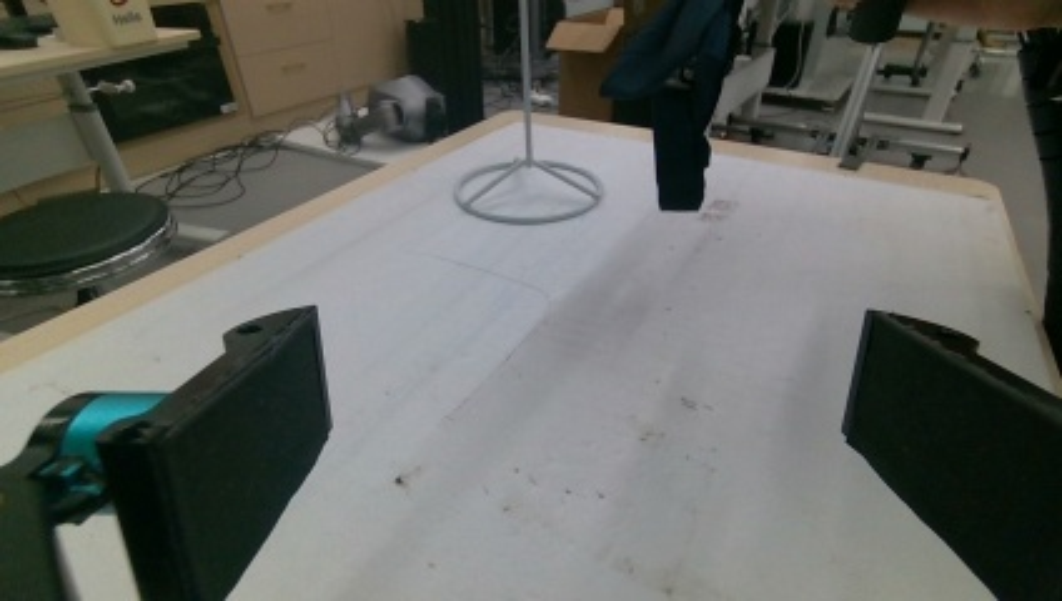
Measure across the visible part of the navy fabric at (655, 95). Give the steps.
Actual size ≈ 4.1 cm
Edges: (605, 85), (713, 107)
Apparent size = √((713 − 605)² + (107 − 85)²) = 110 px
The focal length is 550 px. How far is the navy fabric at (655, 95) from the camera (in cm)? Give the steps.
Depth = focal length × actual size / apparent size = 550 × 4.1 / 110 = 20.5 cm
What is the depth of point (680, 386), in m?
0.29
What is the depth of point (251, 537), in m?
0.07
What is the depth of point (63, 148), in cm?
156.5
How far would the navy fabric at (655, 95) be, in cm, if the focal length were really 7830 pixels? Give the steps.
Depth = focal length × actual size / apparent size = 7830 × 4.1 / 110 = 291.8 cm
